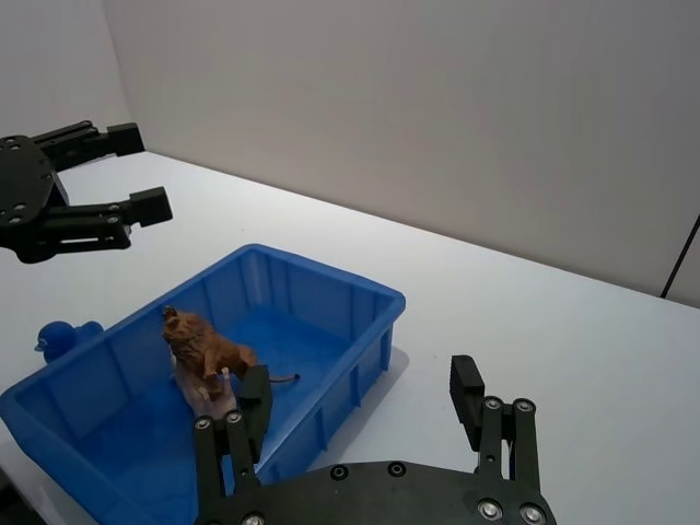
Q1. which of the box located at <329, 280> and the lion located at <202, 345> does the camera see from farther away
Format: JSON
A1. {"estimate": "box"}

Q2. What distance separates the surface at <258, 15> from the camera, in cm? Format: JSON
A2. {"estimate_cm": 59.2}

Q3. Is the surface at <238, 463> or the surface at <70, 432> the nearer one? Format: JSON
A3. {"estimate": "surface at <238, 463>"}

